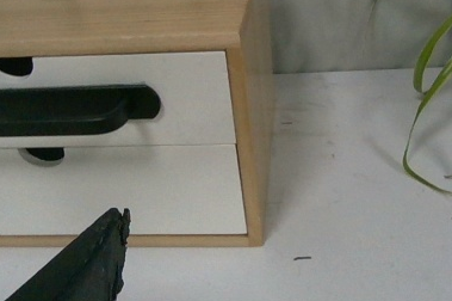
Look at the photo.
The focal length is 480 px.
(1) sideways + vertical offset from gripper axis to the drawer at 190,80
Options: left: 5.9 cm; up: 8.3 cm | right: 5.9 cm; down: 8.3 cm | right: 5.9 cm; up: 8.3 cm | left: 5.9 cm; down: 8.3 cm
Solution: left: 5.9 cm; down: 8.3 cm
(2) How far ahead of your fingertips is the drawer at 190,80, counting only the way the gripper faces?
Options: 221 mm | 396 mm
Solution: 221 mm
